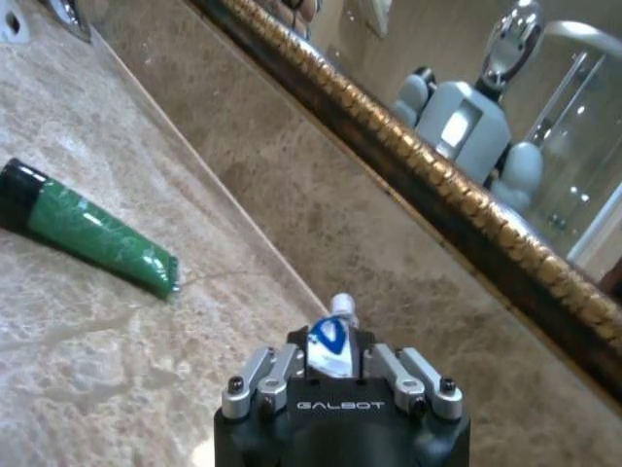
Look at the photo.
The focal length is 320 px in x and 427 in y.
<question>What distance separates the spot at pixel (320, 74) from the camera?
A. 75 centimeters
B. 18 centimeters
C. 37 centimeters
D. 9 centimeters</question>
<answer>C</answer>
<question>Tell me the distance between the camera and the spot at pixel (467, 390).
A. 30 centimeters
B. 15 centimeters</question>
<answer>A</answer>
<question>Which one is more distant from the lens: the spot at pixel (563, 163) or the spot at pixel (48, 226)?
A. the spot at pixel (563, 163)
B. the spot at pixel (48, 226)</question>
<answer>A</answer>
<question>Between the spot at pixel (408, 342) and the spot at pixel (175, 153), what's closest to the camera?
A. the spot at pixel (408, 342)
B. the spot at pixel (175, 153)</question>
<answer>A</answer>
<question>What's the distance from my viewpoint to the spot at pixel (333, 24)?
A. 207 centimeters
B. 125 centimeters
C. 344 centimeters
D. 569 centimeters</question>
<answer>A</answer>
